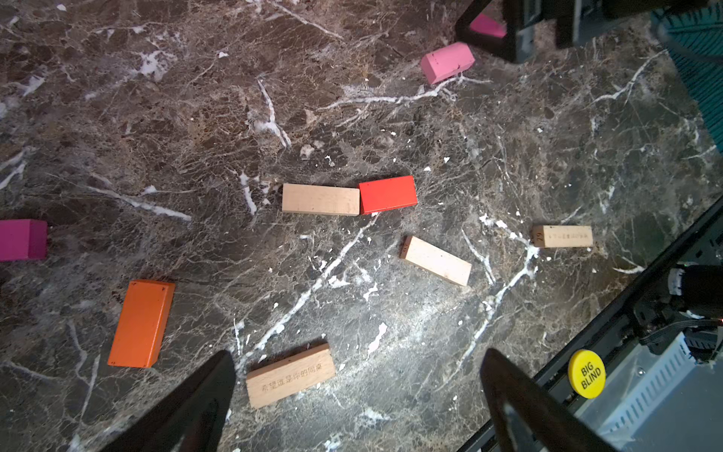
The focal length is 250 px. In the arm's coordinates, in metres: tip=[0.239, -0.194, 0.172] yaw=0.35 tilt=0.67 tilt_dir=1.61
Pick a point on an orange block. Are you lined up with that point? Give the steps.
Orange block: pixel (141, 324)
Spot straight below the gripper: (317, 302)
Gap right in the image ≈ -0.140 m
Gap up in the image ≈ -0.010 m
Image right, in the arm's axes = (cos(yaw), sin(yaw)) = (cos(0.35), sin(0.35)) = (0.939, 0.343)
Image up, in the arm's axes = (-sin(yaw), cos(yaw)) = (-0.343, 0.939)
Move = gap right * image right + gap up * image up = -0.140 * (0.939, 0.343) + (-0.010) * (-0.343, 0.939) = (-0.128, -0.057) m
Target = tip + move = (0.239, -0.194) + (-0.128, -0.057) = (0.111, -0.251) m
Length of the move = sqrt((-0.128)^2 + (-0.057)^2) = 0.140 m
Lined up (within 0.02 m)? 0.140 >= 0.02, so no
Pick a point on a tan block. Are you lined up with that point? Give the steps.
Tan block: pixel (321, 199)
Spot straight below the gripper: (317, 302)
Gap right in the image ≈ 0.001 m
Gap up in the image ≈ 0.092 m
Image right, in the arm's axes = (cos(yaw), sin(yaw)) = (cos(0.35), sin(0.35)) = (0.939, 0.343)
Image up, in the arm's axes = (-sin(yaw), cos(yaw)) = (-0.343, 0.939)
Move = gap right * image right + gap up * image up = 0.001 * (0.939, 0.343) + 0.092 * (-0.343, 0.939) = (-0.031, 0.087) m
Target = tip + move = (0.239, -0.194) + (-0.031, 0.087) = (0.208, -0.107) m
Length of the move = sqrt((-0.031)^2 + 0.087^2) = 0.092 m
Lined up (within 0.02 m)? 0.092 >= 0.02, so no
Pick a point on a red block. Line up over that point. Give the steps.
Red block: pixel (387, 194)
Spot straight below the gripper: (317, 302)
Gap right in the image ≈ 0.069 m
Gap up in the image ≈ 0.101 m
Image right, in the arm's axes = (cos(yaw), sin(yaw)) = (cos(0.35), sin(0.35)) = (0.939, 0.343)
Image up, in the arm's axes = (-sin(yaw), cos(yaw)) = (-0.343, 0.939)
Move = gap right * image right + gap up * image up = 0.069 * (0.939, 0.343) + 0.101 * (-0.343, 0.939) = (0.030, 0.119) m
Target = tip + move = (0.239, -0.194) + (0.030, 0.119) = (0.269, -0.075) m
Length of the move = sqrt(0.030^2 + 0.119^2) = 0.123 m
Lined up to begin with (within 0.02 m)? 0.123 >= 0.02, so no
